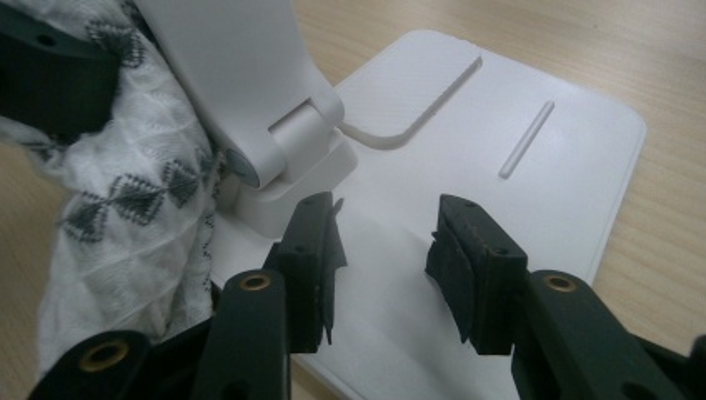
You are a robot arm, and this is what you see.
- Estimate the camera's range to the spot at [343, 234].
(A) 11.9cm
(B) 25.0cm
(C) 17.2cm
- A
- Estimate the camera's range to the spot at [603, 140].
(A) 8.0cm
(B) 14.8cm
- B
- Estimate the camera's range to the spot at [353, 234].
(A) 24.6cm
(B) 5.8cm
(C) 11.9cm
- C
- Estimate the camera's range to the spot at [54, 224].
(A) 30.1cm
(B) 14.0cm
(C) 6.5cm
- B
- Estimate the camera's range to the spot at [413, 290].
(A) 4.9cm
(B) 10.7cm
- B
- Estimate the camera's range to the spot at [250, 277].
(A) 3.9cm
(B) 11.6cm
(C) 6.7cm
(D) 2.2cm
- C
